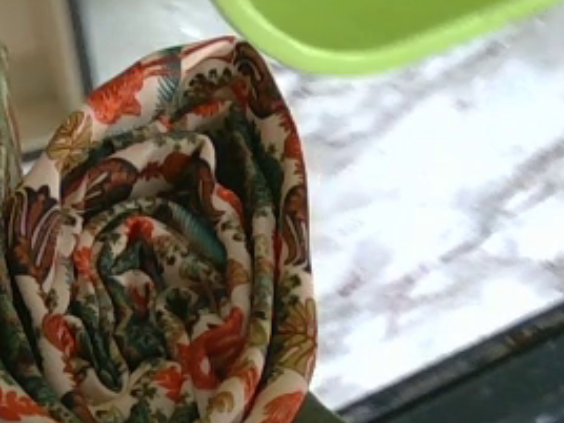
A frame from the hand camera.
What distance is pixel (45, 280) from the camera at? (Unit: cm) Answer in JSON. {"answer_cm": 10.1}
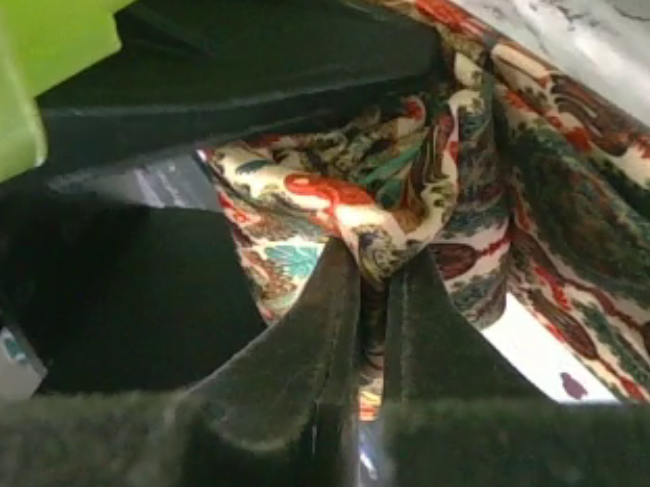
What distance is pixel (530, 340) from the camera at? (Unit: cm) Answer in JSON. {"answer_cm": 18.7}
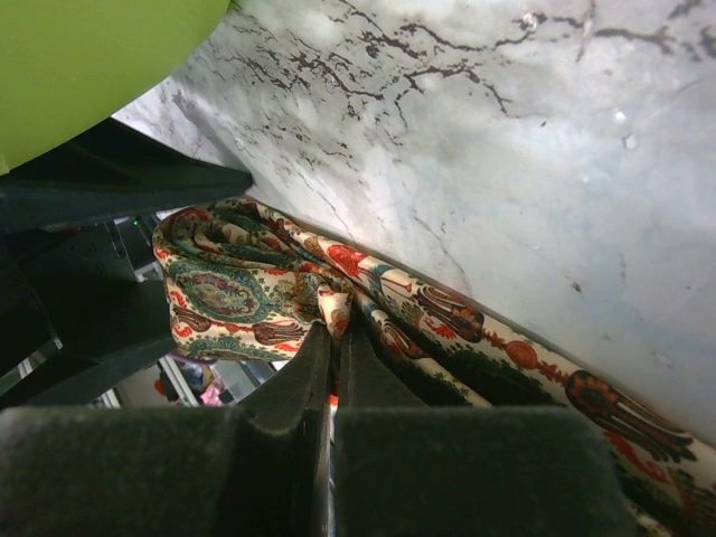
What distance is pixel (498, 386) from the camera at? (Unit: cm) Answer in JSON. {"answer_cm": 9.4}
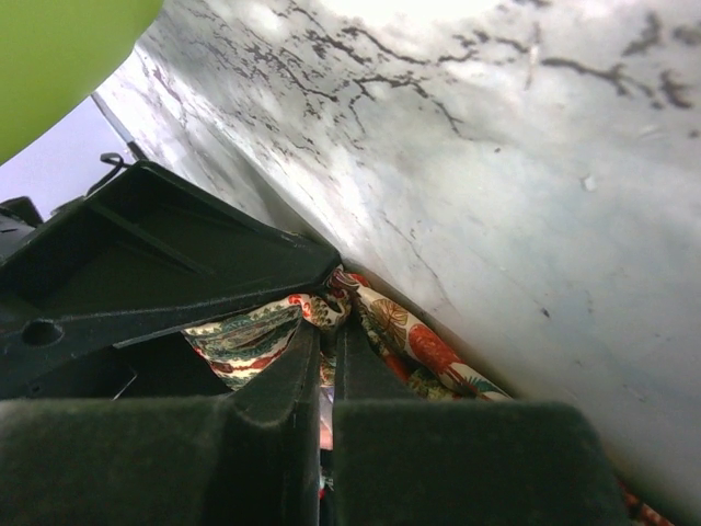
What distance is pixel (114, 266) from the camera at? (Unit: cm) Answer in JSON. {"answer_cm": 13.2}
